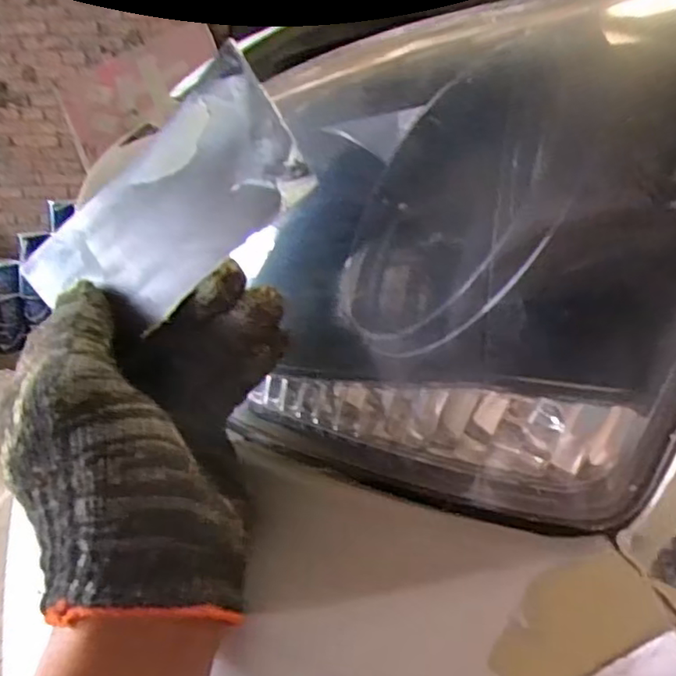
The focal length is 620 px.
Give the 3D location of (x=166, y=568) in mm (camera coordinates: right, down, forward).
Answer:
(-52, 70, 188)

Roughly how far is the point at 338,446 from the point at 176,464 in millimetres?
64

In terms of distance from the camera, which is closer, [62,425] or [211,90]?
[62,425]

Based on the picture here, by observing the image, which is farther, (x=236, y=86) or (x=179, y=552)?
(x=236, y=86)

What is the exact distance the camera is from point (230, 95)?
22.0cm

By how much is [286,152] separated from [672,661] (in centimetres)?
19.9

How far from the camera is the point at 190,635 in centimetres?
20.3

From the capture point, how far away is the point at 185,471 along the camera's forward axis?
20.0cm

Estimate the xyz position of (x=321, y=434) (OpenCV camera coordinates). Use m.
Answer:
(-0.006, 0.037, 0.239)

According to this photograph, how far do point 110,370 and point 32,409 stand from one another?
0.03 m

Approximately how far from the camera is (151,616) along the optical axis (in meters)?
0.19

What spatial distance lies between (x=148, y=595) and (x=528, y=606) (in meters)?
0.12

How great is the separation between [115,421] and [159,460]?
0.059ft

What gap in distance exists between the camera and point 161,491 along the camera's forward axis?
0.621ft

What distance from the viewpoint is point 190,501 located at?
197mm

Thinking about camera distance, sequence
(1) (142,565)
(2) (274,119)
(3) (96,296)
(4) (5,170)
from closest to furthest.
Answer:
(1) (142,565), (2) (274,119), (3) (96,296), (4) (5,170)

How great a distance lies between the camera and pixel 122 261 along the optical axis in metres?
0.24

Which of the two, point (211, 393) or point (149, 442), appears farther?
point (211, 393)

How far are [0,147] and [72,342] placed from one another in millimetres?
1906

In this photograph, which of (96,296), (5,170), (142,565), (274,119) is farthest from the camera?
(5,170)

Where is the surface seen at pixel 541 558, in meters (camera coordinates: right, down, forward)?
(0.068, 0.073, 0.207)

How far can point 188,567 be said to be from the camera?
0.638 feet

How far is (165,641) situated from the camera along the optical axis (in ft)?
0.65
